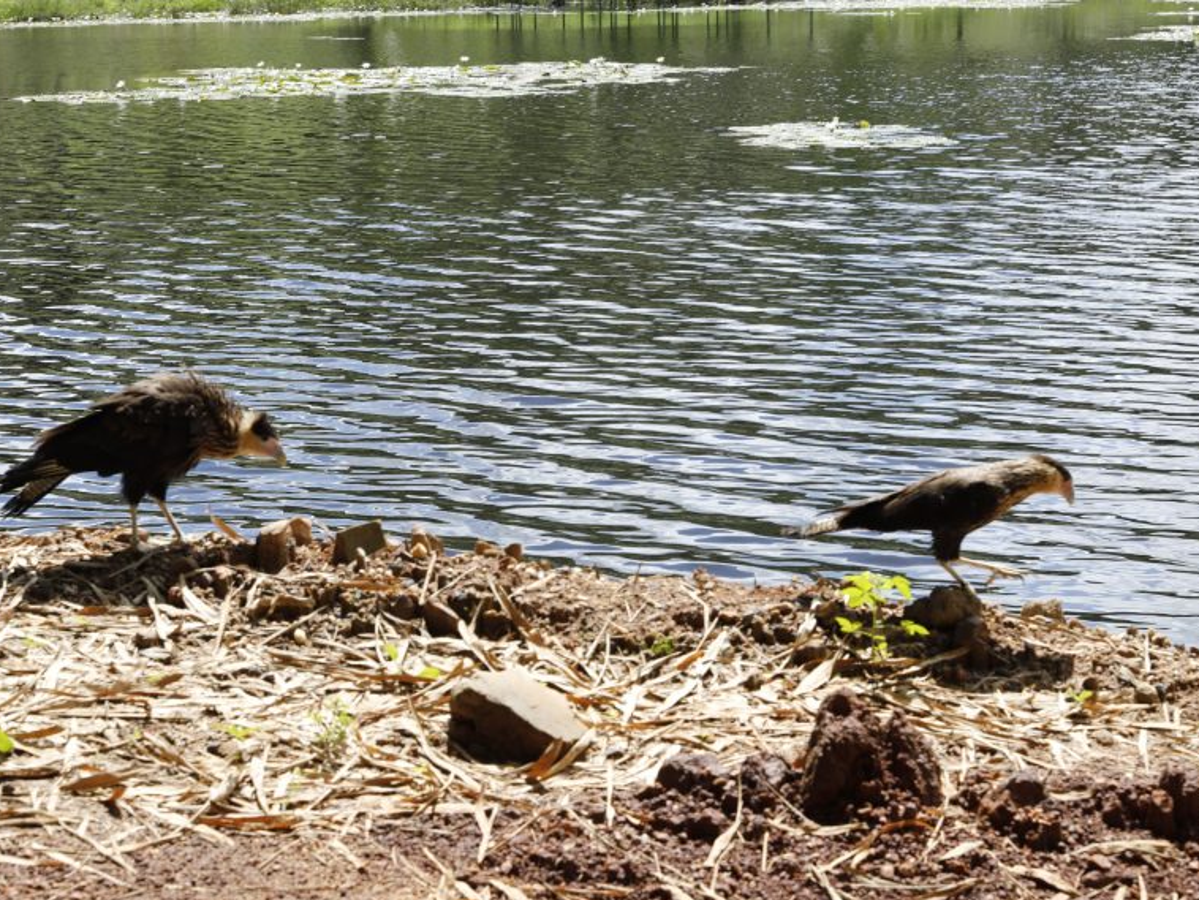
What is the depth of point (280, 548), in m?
8.289
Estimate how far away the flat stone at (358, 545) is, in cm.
843.0
